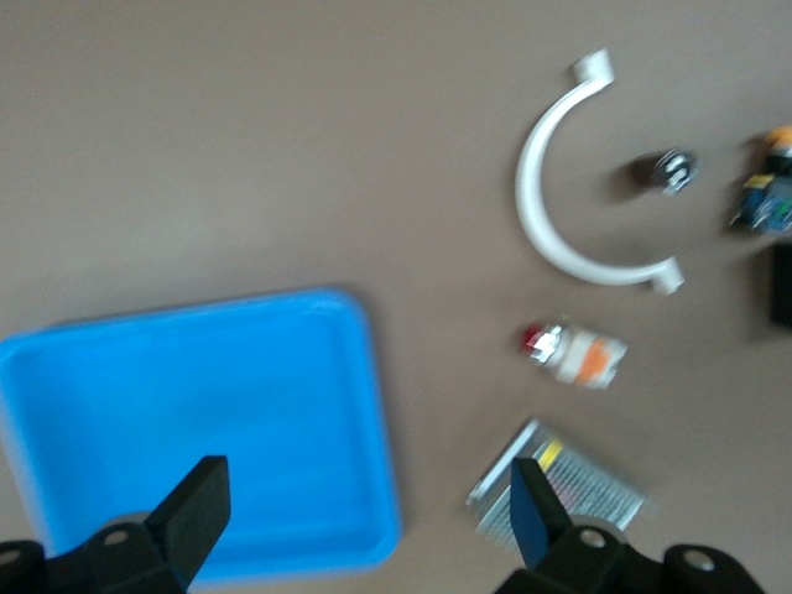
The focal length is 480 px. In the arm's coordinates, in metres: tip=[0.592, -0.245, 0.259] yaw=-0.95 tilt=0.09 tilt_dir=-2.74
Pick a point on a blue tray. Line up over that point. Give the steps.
Blue tray: at (116, 402)
Spot straight below the gripper: (394, 320)
Offset right in the image ≈ -0.262 m
Offset up in the image ≈ -0.074 m
Image right, in the arm's axes = (cos(yaw), sin(yaw)) = (cos(-0.95), sin(-0.95)) = (0.582, -0.813)
Image up, in the arm's axes = (-sin(yaw), cos(yaw)) = (0.813, 0.582)
Move = offset right * image right + offset up * image up = -0.262 * (0.582, -0.813) + (-0.074) * (0.813, 0.582) = (-0.213, 0.170) m
Target = tip + move = (0.592, -0.245) + (-0.213, 0.170) = (0.379, -0.075) m
Distance to move = sqrt((-0.213)^2 + 0.170^2) = 0.273 m
Lined up to begin with (within 0.02 m)? 0.273 >= 0.02, so no
